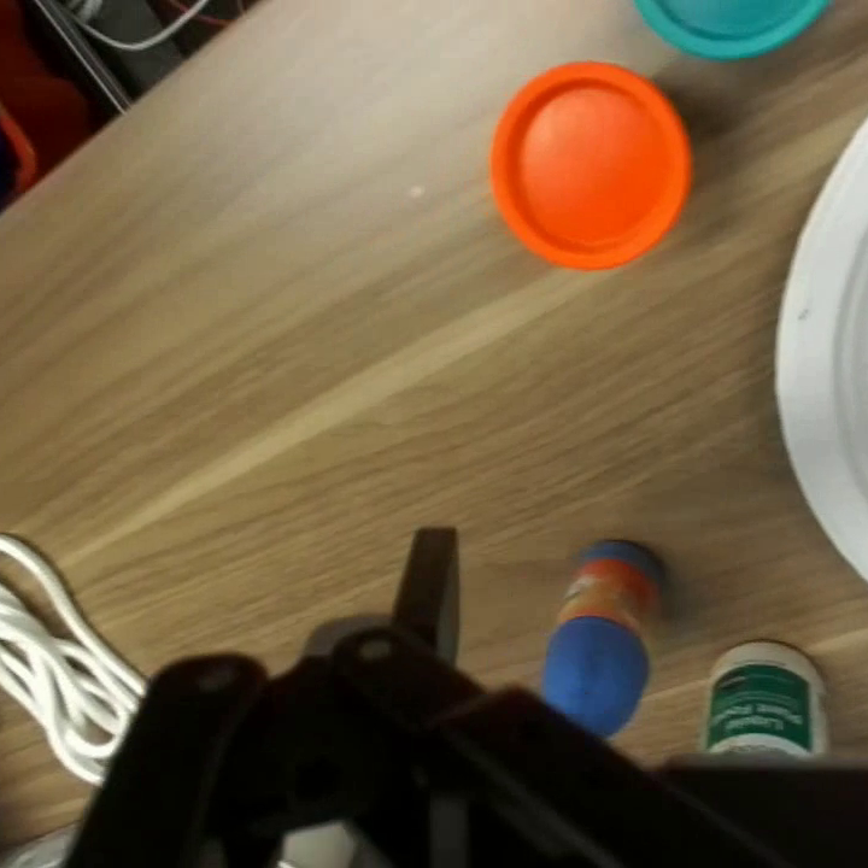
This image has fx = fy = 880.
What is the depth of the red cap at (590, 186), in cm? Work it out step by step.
Physical size ≈ 5.0 cm
Edges: (590, 63), (590, 268)
Apparent size = 268 − 63 = 205 px
Depth = focal length × physical size ÷ apparent size = 880 × 5.0 ÷ 205 = 21.5 cm
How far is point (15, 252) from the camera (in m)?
0.346
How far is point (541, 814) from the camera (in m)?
0.081
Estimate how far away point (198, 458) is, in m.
0.363
